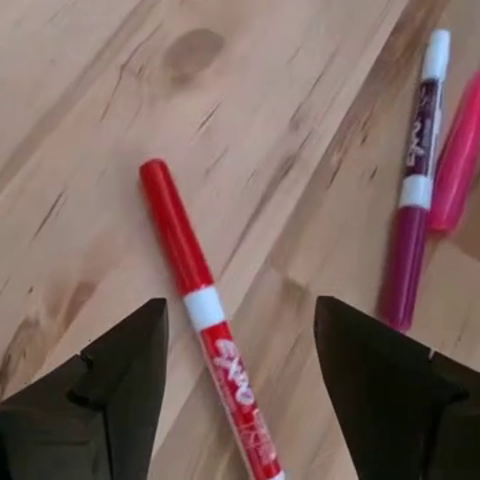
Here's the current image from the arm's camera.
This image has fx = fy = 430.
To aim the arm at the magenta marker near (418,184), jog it 7.0cm to the right and 1.8cm up.
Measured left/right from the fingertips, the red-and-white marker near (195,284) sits 1.4cm to the left.
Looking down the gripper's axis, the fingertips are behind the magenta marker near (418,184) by 6.6cm.
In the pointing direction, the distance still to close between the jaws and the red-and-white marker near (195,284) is 2.9cm.
